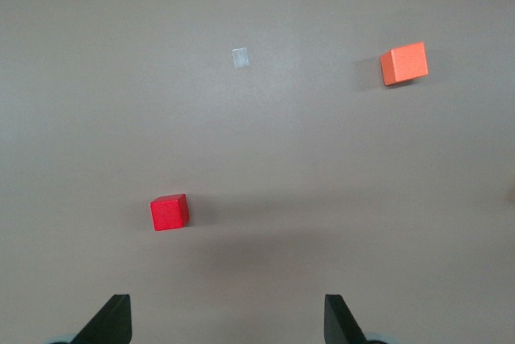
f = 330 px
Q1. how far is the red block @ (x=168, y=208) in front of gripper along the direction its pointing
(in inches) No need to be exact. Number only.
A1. 14

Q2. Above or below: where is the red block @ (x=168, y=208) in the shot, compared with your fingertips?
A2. above

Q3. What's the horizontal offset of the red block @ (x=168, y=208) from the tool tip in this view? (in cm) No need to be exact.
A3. left: 12

